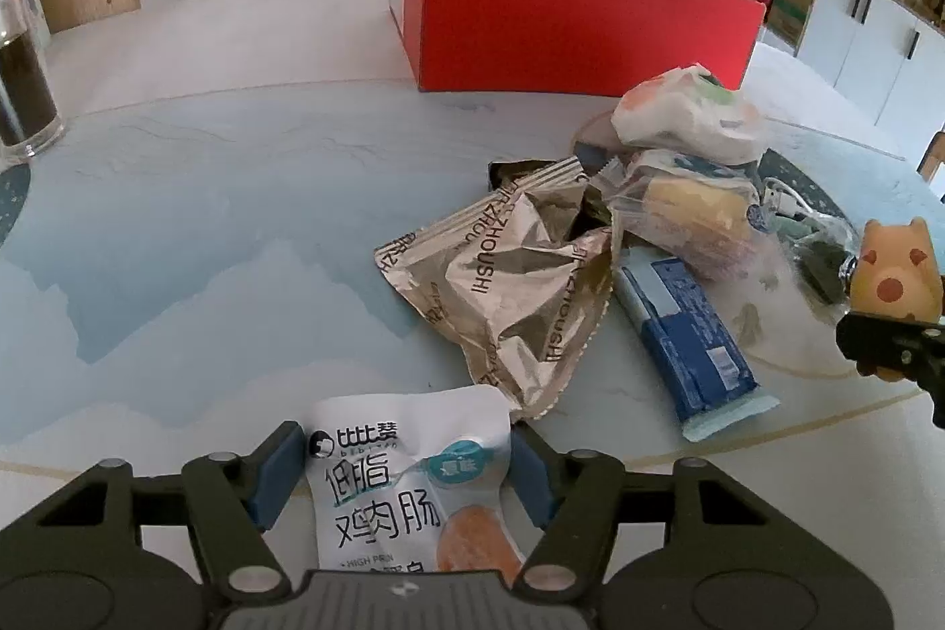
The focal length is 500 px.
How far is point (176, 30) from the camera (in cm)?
43.4
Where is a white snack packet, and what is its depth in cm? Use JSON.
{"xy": [406, 474], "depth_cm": 13.7}
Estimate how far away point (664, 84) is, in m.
0.212
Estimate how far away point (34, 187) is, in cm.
26.7
